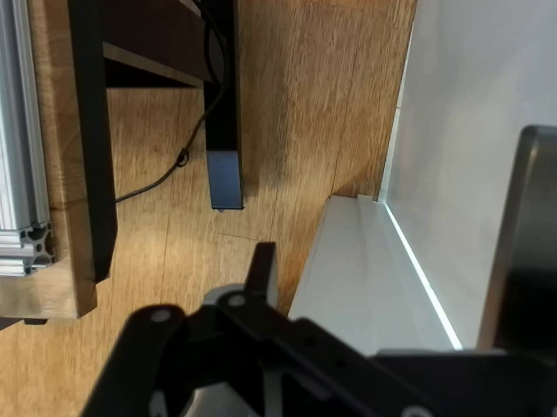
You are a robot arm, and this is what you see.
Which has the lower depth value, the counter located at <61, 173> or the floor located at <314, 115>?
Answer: counter
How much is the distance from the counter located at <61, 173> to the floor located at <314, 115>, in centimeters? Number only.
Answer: 79.2
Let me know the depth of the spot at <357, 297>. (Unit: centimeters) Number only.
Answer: 42.3
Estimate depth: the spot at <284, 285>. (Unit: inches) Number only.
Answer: 47.3
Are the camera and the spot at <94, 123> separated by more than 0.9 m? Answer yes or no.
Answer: no
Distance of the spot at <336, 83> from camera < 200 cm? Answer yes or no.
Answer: yes
